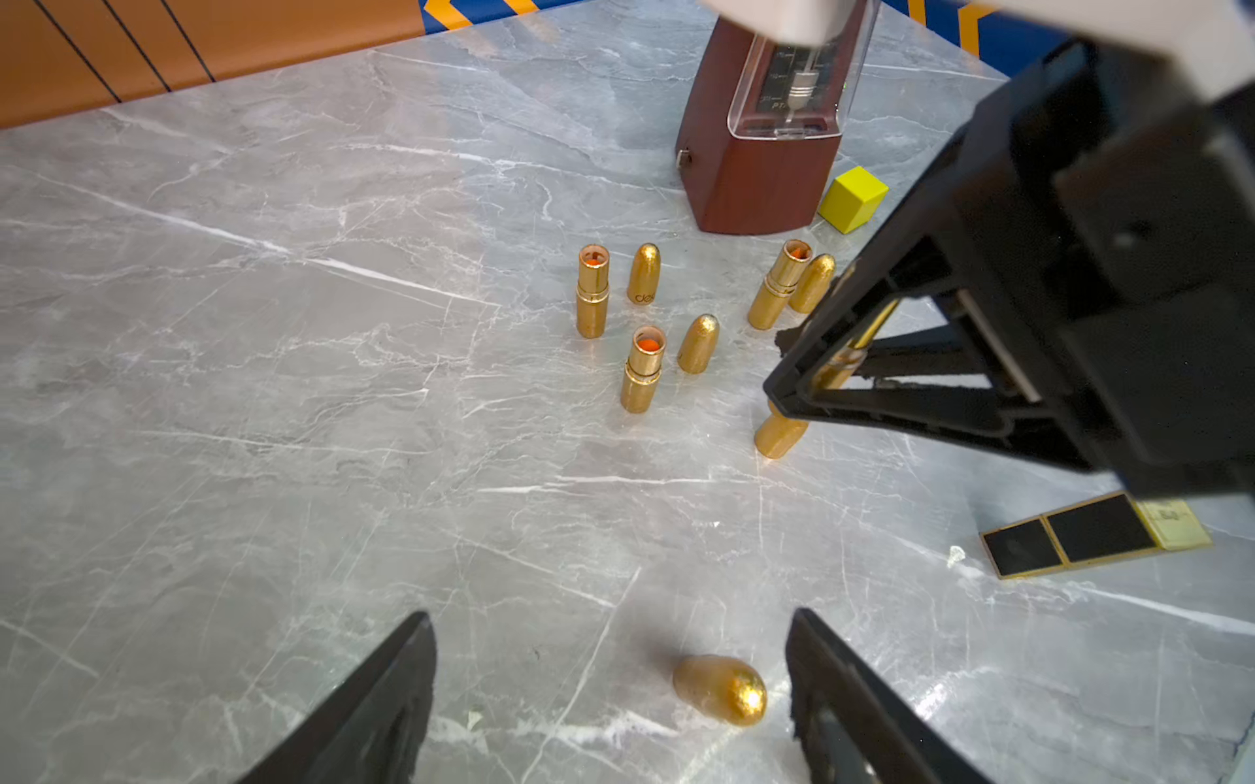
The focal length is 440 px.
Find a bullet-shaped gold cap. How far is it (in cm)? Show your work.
Location: (703, 333)
Endpoints: (686, 372), (712, 314)
Size in pixels = sqrt((712 - 686)^2 + (372 - 314)^2) = 64 px
Actual size ≈ 3.8 cm
Depth = focal length * actual size / size in pixels = 440 * 3.8 / 64 = 26.1 cm
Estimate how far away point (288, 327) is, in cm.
26.7
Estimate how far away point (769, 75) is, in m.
0.266
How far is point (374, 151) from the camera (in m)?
0.349
